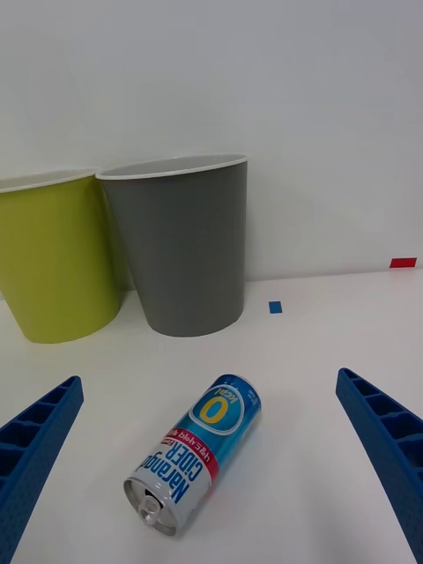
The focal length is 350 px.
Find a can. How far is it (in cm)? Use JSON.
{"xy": [174, 478], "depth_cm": 24.6}
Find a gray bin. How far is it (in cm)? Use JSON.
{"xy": [184, 240], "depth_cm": 41.9}
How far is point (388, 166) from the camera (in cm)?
54.9
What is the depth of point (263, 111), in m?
0.522
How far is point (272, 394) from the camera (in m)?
0.375
